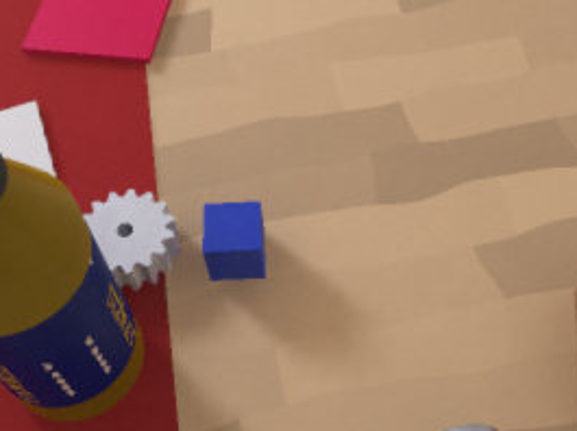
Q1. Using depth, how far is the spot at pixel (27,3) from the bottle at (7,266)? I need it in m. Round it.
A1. 0.25 metres

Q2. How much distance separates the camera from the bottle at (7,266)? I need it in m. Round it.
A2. 0.21 metres

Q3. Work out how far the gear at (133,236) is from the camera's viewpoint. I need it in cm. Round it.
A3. 31 centimetres

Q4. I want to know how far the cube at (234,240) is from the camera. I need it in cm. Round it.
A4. 30 centimetres

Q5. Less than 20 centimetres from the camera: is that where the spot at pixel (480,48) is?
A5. no

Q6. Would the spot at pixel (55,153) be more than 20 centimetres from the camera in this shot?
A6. yes

